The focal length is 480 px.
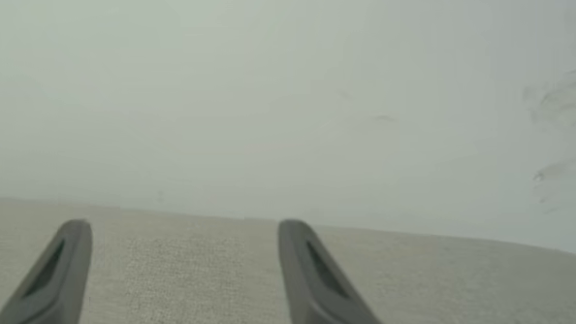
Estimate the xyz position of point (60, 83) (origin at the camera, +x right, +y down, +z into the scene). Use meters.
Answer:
(-0.283, -0.101, 0.558)

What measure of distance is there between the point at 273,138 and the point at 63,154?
0.278 m

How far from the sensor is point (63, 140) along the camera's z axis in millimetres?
581

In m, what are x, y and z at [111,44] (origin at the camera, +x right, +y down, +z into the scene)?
(-0.210, -0.143, 0.549)

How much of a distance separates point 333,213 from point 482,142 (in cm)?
19.0

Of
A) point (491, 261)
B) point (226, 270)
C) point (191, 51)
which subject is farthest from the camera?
point (191, 51)

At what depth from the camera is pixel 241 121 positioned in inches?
23.29

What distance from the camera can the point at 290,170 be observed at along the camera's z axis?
616 millimetres

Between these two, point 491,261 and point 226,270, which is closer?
point 226,270

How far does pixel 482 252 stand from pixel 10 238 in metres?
0.426

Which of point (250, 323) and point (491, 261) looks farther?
point (491, 261)

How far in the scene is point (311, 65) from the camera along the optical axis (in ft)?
1.891

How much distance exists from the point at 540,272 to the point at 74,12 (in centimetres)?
54.4

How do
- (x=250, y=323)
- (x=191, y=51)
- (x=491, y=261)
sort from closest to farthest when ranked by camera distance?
(x=250, y=323) → (x=491, y=261) → (x=191, y=51)

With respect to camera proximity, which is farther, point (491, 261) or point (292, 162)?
point (292, 162)

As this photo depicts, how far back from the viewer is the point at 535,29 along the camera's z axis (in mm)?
582

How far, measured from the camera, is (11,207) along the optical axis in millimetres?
430

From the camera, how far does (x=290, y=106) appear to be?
1.935ft

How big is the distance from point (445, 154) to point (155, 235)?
377 mm

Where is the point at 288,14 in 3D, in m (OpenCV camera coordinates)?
(-0.002, -0.165, 0.556)

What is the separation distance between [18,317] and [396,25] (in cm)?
55.2

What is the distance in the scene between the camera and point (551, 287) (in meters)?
0.420

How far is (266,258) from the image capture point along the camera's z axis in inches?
15.51
